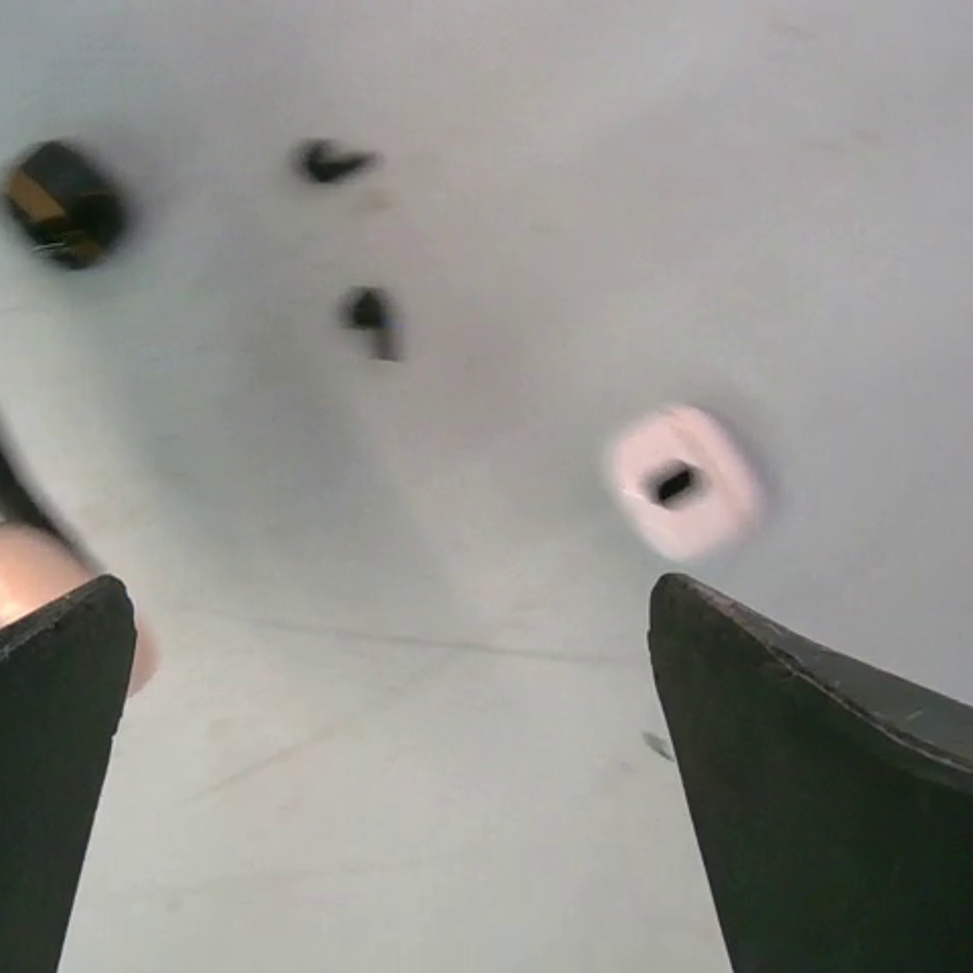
Q1. Relative to the hand, does the white case at (682, 481) fall on the left or right?
1: left 2: right
A1. 2

Q2. remaining TCP advance to the white case at (682, 481)?
1: 0.116 metres 2: 1.055 metres 3: 0.506 metres 4: 0.242 metres
A2. 1

